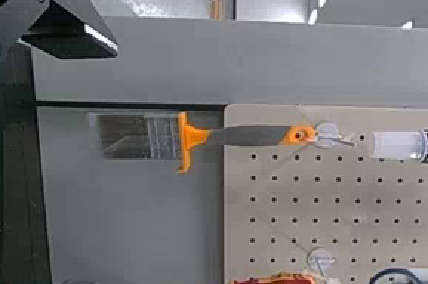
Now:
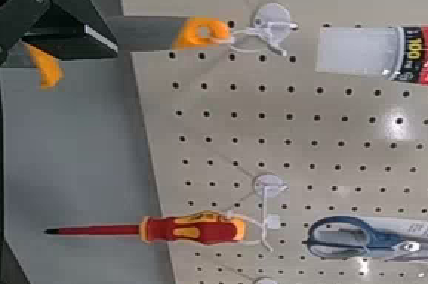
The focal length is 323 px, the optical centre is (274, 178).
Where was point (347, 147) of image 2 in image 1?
[381, 223]
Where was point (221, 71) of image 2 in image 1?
[288, 167]
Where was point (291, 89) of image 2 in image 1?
[338, 179]
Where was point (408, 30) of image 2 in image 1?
[425, 131]
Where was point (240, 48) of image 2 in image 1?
[303, 151]
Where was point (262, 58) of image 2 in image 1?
[318, 158]
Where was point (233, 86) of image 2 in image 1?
[296, 178]
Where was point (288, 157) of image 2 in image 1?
[336, 234]
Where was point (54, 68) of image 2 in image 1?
[188, 160]
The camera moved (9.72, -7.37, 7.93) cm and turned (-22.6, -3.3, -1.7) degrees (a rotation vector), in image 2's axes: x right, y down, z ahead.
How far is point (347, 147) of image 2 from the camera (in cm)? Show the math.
Same point in image 1: (381, 223)
Lens distortion: small
Corrected for the turn = (381, 223) rotated by (22.6, 3.3, 1.7) degrees = (405, 97)
Disparity in x = 405 - 347 = 58 px
Pixels from centre = 405 - 274 = 131 px
Depth = (focal length * move right - pixels from centre * move ahead) / disparity = (323 * 9.72 - 131 * 7.93) / 58 = (3139.56 - 1038.83) / 58 = 2100.73 / 58 = 36.2 cm
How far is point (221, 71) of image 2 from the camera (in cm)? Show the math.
Same point in image 1: (288, 167)
Lens distortion: small
Corrected for the turn = (288, 167) rotated by (22.6, 3.3, 1.7) degrees = (312, 31)
Disparity in x = 312 - 221 = 91 px
Pixels from centre = 312 - 274 = 38 px
Depth = (focal length * move right - pixels from centre * move ahead) / disparity = (323 * 9.72 - 38 * 7.93) / 91 = (3139.56 - 301.34) / 91 = 2838.22 / 91 = 31.2 cm
